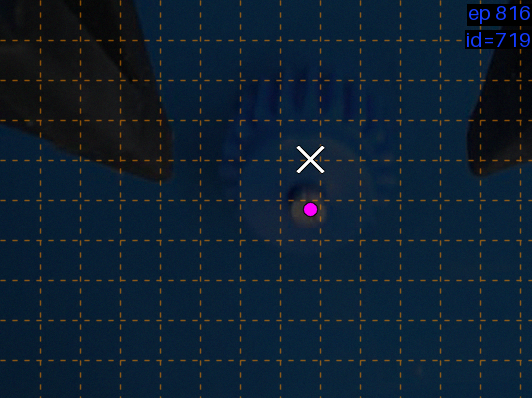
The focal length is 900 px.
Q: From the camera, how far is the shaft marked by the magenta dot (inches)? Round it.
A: 12 in.
